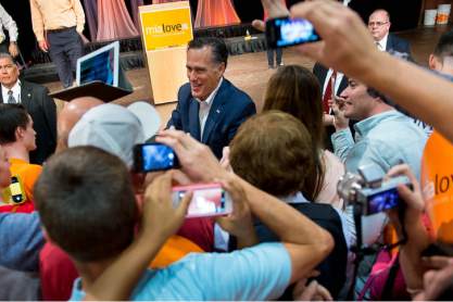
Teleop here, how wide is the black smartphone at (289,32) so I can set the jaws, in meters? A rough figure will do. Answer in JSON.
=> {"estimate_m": 0.06}
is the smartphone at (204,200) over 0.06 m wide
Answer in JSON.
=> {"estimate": true}
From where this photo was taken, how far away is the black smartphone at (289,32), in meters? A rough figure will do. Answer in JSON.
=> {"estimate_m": 1.17}
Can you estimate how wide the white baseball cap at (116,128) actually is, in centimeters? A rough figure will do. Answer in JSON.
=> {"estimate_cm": 18}
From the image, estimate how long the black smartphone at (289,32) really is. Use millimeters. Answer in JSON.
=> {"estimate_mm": 117}
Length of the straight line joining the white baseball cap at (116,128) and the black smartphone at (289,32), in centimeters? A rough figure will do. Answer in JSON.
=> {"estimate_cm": 52}
